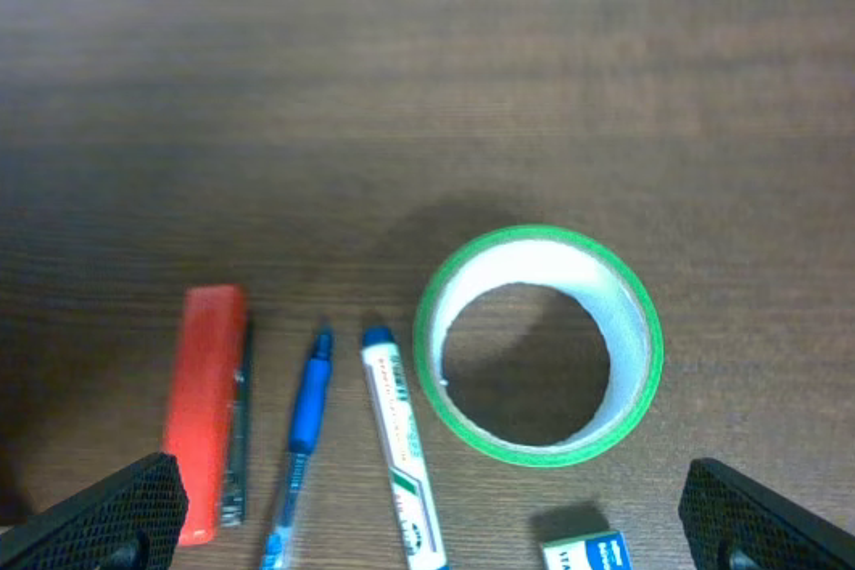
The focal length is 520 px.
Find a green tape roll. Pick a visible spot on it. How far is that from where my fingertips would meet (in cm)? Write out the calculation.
Where the fingertips would meet: pixel (433, 480), depth ≈ 9.5 cm
Green tape roll: pixel (548, 256), depth ≈ 21.0 cm
Ahead = object depth − fingertip depth = 21.0 − 9.5 = 11.5 cm
Right of the fingertips ≈ 4.6 cm
Down from the fingertips ≈ -4.7 cm
Total distance = √(ahead² + right² + down²) = √(11.5² + 4.6² + (-4.7)²) = 13.2 cm
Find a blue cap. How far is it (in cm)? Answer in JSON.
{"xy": [377, 335], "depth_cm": 23.4}
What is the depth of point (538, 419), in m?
0.23
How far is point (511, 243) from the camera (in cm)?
20.3
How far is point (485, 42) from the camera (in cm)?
29.3
